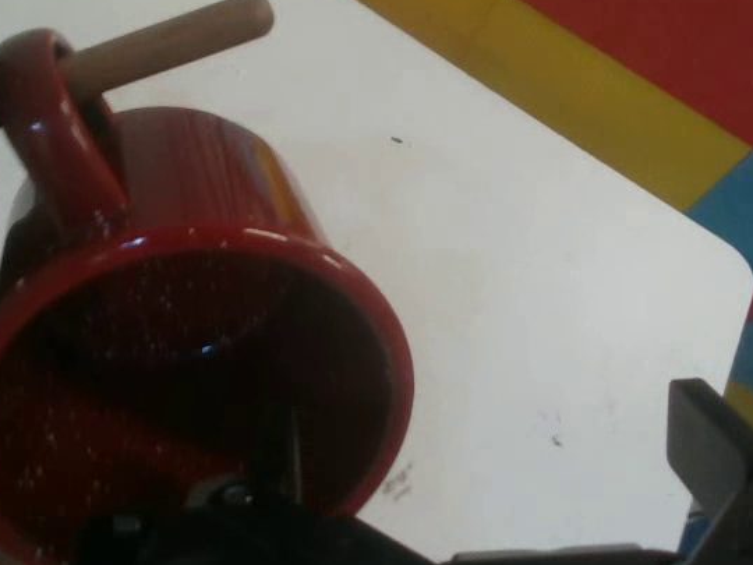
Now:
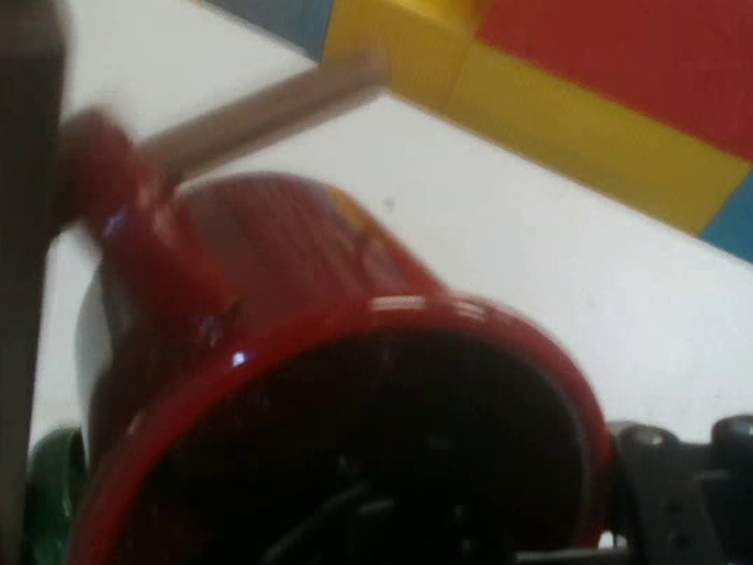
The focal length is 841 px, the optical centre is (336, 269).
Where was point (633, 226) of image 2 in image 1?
[623, 191]
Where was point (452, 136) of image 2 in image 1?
[467, 84]
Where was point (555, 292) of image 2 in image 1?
[540, 243]
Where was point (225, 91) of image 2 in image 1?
hidden
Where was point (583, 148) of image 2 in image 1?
[594, 111]
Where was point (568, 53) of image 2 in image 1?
[592, 16]
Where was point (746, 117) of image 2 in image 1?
[752, 101]
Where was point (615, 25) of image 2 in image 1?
out of view
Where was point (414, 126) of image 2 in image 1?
[433, 71]
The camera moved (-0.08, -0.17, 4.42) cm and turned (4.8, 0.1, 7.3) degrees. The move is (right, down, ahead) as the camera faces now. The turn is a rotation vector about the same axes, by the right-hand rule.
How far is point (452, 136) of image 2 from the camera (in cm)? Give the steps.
Match in image 1: (467, 84)
Lens distortion: small
Without the rotation = (467, 84) rotated by (-4.8, -0.1, -7.3) degrees = (444, 142)
Parallax in x = 444 - 452 = -8 px, too small to triangulate
Estimated depth ≈ 59.5 cm
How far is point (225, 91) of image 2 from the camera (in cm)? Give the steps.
Match in image 1: hidden, so can't triangulate
Estimated depth ≈ 56.8 cm
